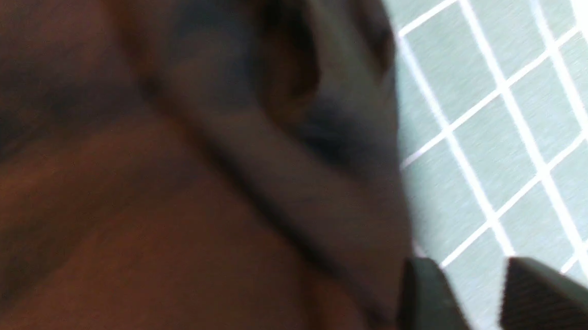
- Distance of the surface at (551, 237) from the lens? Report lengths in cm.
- 20.4 centimetres
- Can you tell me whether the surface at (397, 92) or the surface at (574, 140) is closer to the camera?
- the surface at (397, 92)
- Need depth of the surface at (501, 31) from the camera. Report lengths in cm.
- 20.4 centimetres
